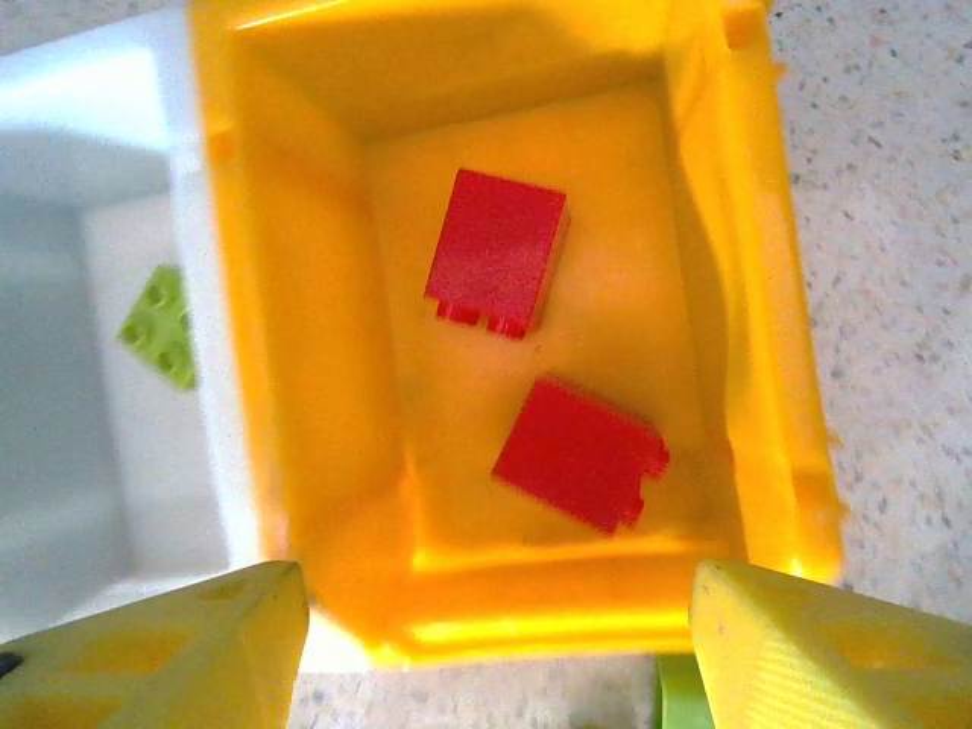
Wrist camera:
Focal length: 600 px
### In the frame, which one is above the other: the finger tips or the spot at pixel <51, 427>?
In the frame, the spot at pixel <51, 427> is above the finger tips.

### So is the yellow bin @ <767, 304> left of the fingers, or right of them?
Aligning the TCP with the yellow bin @ <767, 304> requires a shift to the right.

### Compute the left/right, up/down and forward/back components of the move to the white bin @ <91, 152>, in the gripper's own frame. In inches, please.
Measured from the fingertips in gripper coordinates, the white bin @ <91, 152> lies 4.9 inches left, 2.1 inches up and 4.8 inches forward.

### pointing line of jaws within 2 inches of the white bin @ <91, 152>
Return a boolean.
False

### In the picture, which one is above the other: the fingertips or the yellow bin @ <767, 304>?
The yellow bin @ <767, 304> appears above the fingertips in the picture.

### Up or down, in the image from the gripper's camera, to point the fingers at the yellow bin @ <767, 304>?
In the camera picture, the vertical way to aim at the yellow bin @ <767, 304> is up.

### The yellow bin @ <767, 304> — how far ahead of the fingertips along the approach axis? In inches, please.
The gripper's remaining advance to be level with the yellow bin @ <767, 304> is 1.6 inches.

